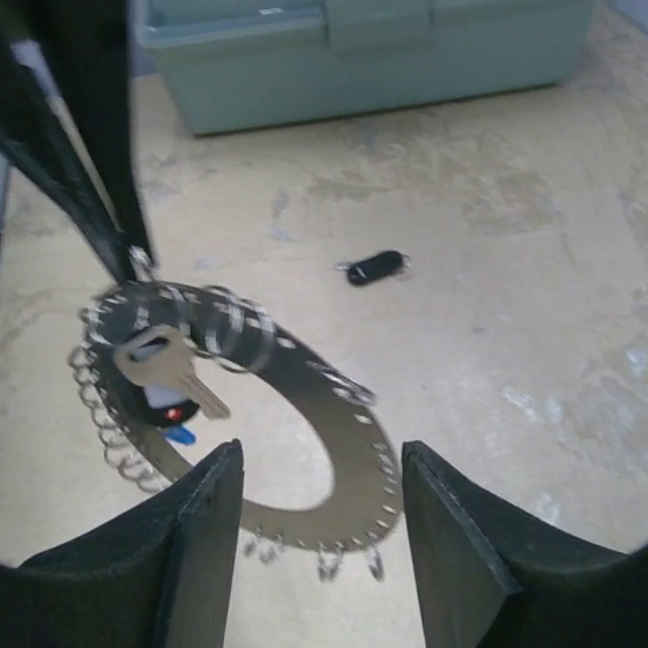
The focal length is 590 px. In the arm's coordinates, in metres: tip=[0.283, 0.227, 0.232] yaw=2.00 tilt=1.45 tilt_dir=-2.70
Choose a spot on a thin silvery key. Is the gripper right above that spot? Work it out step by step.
Thin silvery key: pixel (162, 370)
Going straight down, the gripper lands at: (361, 614)
Gap right in the image ≈ -0.052 m
Gap up in the image ≈ 0.034 m
Image right, in the arm's axes = (cos(yaw), sin(yaw)) = (cos(2.00), sin(2.00)) = (-0.416, 0.909)
Image up, in the arm's axes = (-sin(yaw), cos(yaw)) = (-0.909, -0.416)
Move = gap right × image right + gap up × image up = -0.052 × (-0.416, 0.909) + 0.034 × (-0.909, -0.416) = (-0.009, -0.061) m
New position = tip + move = (0.283, 0.227) + (-0.009, -0.061) = (0.274, 0.166) m
Distance to move = √((-0.009)² + (-0.061)²) = 0.062 m
Lined up (within 0.02 m)? 0.062 ≥ 0.02, so no
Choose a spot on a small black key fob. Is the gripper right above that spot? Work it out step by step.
Small black key fob: pixel (385, 263)
Going straight down, the gripper lands at: (361, 614)
Gap right in the image ≈ 0.028 m
Gap up in the image ≈ 0.259 m
Image right, in the arm's axes = (cos(yaw), sin(yaw)) = (cos(2.00), sin(2.00)) = (-0.416, 0.909)
Image up, in the arm's axes = (-sin(yaw), cos(yaw)) = (-0.909, -0.416)
Move = gap right × image right + gap up × image up = 0.028 × (-0.416, 0.909) + 0.259 × (-0.909, -0.416) = (-0.247, -0.082) m
New position = tip + move = (0.283, 0.227) + (-0.247, -0.082) = (0.036, 0.145) m
Distance to move = √((-0.247)² + (-0.082)²) = 0.260 m
Lined up (within 0.02 m)? 0.260 ≥ 0.02, so no
